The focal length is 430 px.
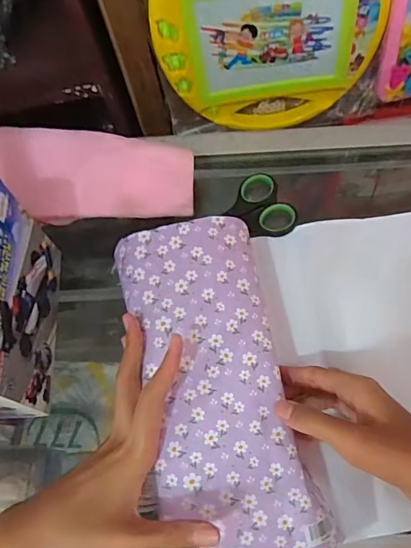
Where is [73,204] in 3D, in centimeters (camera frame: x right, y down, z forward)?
(-10.8, -5.0, 40.4)

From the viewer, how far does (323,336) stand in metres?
0.345

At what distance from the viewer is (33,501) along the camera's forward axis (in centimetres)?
26.6

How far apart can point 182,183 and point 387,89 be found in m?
0.435

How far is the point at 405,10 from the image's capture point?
0.597m

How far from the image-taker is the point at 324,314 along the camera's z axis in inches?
13.98

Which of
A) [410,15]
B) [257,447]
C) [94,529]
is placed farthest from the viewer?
[410,15]

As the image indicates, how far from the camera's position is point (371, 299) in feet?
1.181

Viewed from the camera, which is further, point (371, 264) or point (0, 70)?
point (0, 70)

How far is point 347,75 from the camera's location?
0.654 meters

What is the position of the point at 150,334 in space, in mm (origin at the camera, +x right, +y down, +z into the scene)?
(-37, 47, 311)

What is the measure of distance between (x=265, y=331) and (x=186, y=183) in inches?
6.43

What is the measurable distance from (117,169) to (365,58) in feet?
1.357

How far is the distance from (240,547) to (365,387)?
5.02 inches

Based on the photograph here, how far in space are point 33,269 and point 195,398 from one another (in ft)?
0.539

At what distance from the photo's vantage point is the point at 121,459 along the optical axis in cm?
26.1

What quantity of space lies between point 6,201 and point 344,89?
0.520m

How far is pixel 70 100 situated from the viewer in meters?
0.722

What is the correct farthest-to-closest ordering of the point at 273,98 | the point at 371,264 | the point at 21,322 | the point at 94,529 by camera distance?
the point at 273,98 > the point at 371,264 > the point at 21,322 > the point at 94,529

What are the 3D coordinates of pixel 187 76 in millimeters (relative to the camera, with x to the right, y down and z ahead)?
(-17, -241, 650)

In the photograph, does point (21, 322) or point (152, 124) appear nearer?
point (21, 322)

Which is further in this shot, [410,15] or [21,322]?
[410,15]

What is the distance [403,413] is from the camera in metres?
0.235
